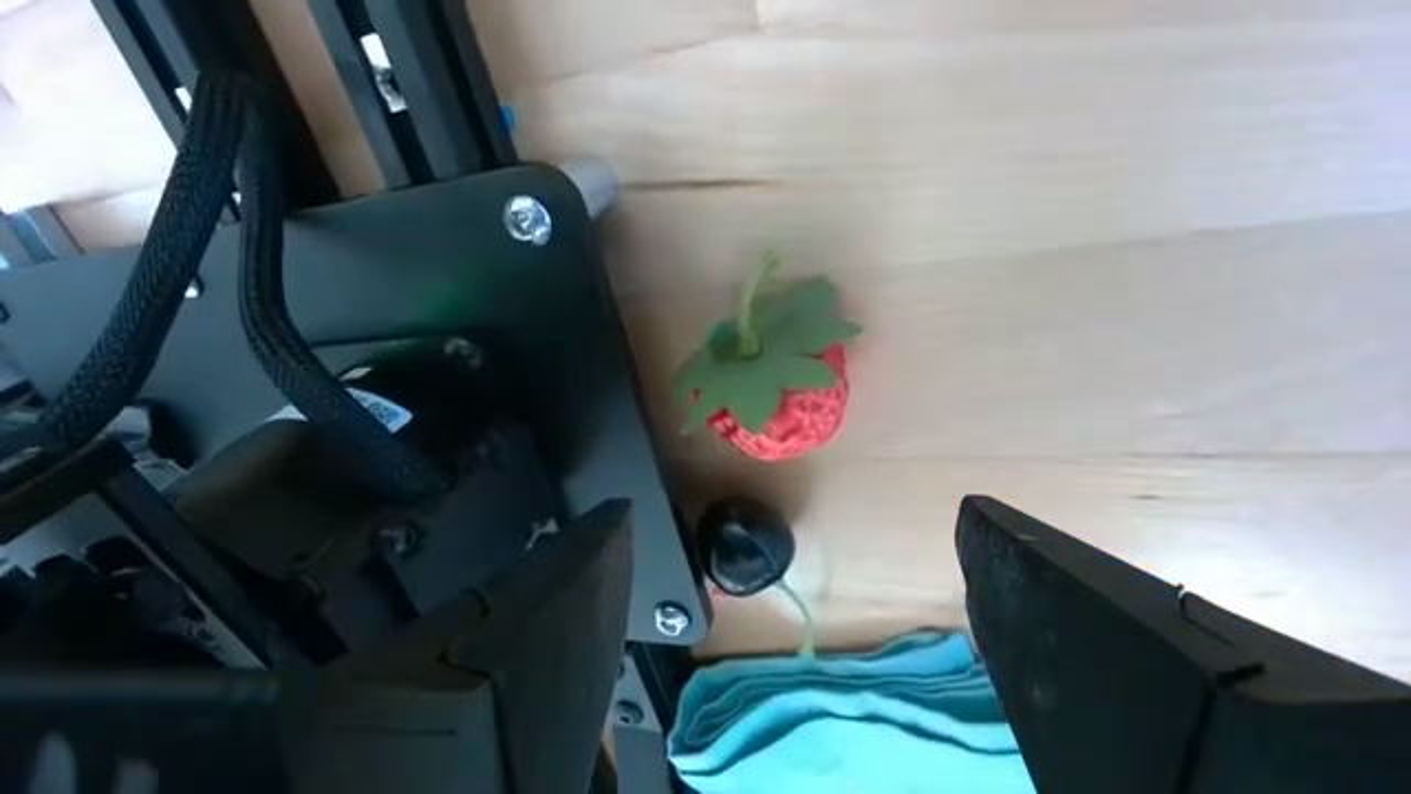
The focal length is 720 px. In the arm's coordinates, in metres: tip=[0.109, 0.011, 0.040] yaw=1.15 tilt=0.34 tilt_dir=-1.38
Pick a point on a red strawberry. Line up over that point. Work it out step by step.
Red strawberry: pixel (777, 391)
Where the gripper would land: (825, 378)
Error right in the picture ≈ -0.009 m
Error up in the picture ≈ -0.003 m
Picture right, in the arm's axes = (cos(yaw), sin(yaw)) = (cos(1.15), sin(1.15)) = (0.408, 0.913)
Picture up, in the arm's axes = (-sin(yaw), cos(yaw)) = (-0.913, 0.408)
Move = error right * picture right + error up * picture up = -0.009 * (0.408, 0.913) + (-0.003) * (-0.913, 0.408) = (-0.001, -0.009) m
New position = tip + move = (0.109, 0.011) + (-0.001, -0.009) = (0.108, 0.002) m
Distance to move = sqrt((-0.001)^2 + (-0.009)^2) = 0.009 m
Lined up already (within 0.02 m)? 0.009 < 0.02, so yes
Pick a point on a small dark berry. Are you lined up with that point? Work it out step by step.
Small dark berry: pixel (741, 550)
Where the gripper would land: (825, 378)
Error right in the picture ≈ -0.017 m
Error up in the picture ≈ -0.053 m
Picture right, in the arm's axes = (cos(yaw), sin(yaw)) = (cos(1.15), sin(1.15)) = (0.408, 0.913)
Picture up, in the arm's axes = (-sin(yaw), cos(yaw)) = (-0.913, 0.408)
Move = error right * picture right + error up * picture up = -0.017 * (0.408, 0.913) + (-0.053) * (-0.913, 0.408) = (0.041, -0.037) m
New position = tip + move = (0.109, 0.011) + (0.041, -0.037) = (0.150, -0.026) m
Distance to move = sqrt(0.041^2 + (-0.037)^2) = 0.055 m
Lined up (within 0.02 m)? 0.055 >= 0.02, so no
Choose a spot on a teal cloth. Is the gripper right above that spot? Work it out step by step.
Teal cloth: pixel (858, 711)
Where the gripper would land: (825, 378)
Error right in the picture ≈ 0.018 m
Error up in the picture ≈ -0.106 m
Picture right, in the arm's axes = (cos(yaw), sin(yaw)) = (cos(1.15), sin(1.15)) = (0.408, 0.913)
Picture up, in the arm's axes = (-sin(yaw), cos(yaw)) = (-0.913, 0.408)
Move = error right * picture right + error up * picture up = 0.018 * (0.408, 0.913) + (-0.106) * (-0.913, 0.408) = (0.104, -0.027) m
New position = tip + move = (0.109, 0.011) + (0.104, -0.027) = (0.213, -0.016) m
Distance to move = sqrt(0.104^2 + (-0.027)^2) = 0.107 m
Lined up (within 0.02 m)? 0.107 >= 0.02, so no
